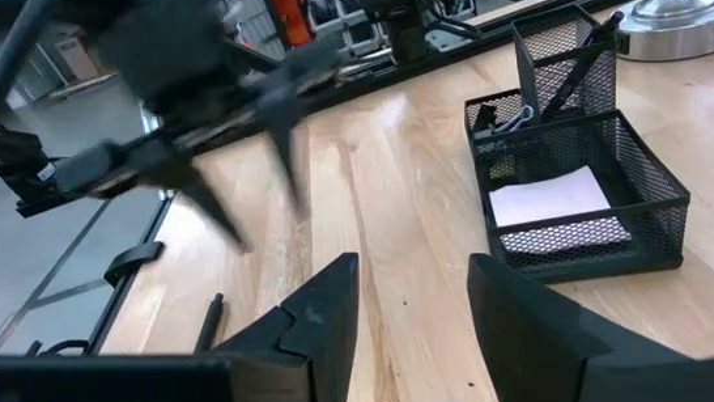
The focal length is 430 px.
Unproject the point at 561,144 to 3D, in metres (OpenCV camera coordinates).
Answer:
(0.150, -0.041, 0.304)

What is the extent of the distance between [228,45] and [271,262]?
19.2 centimetres

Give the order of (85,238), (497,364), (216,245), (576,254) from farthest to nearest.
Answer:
(85,238), (216,245), (576,254), (497,364)

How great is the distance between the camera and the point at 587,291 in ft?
0.791

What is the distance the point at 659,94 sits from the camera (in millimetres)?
374

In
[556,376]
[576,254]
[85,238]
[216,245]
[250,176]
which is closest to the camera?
[556,376]

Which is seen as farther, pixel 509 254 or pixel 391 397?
pixel 509 254

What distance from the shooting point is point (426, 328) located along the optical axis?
0.851 feet

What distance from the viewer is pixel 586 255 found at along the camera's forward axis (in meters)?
0.251

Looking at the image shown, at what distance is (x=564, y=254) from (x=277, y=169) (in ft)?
1.127

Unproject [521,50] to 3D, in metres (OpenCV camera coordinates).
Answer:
(0.124, -0.114, 0.314)

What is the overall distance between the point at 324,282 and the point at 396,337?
0.191 metres

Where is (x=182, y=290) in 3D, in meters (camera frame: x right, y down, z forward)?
(-0.153, 0.078, 0.377)

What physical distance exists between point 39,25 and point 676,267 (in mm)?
354

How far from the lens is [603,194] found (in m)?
0.288

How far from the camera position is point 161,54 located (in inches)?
8.58

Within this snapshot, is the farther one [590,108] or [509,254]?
[590,108]

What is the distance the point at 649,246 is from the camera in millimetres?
237

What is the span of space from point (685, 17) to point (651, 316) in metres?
0.353

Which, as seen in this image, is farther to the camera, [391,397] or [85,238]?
[85,238]

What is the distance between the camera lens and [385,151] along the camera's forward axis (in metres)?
0.458

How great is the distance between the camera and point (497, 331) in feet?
0.278

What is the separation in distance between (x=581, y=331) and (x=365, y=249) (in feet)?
0.913
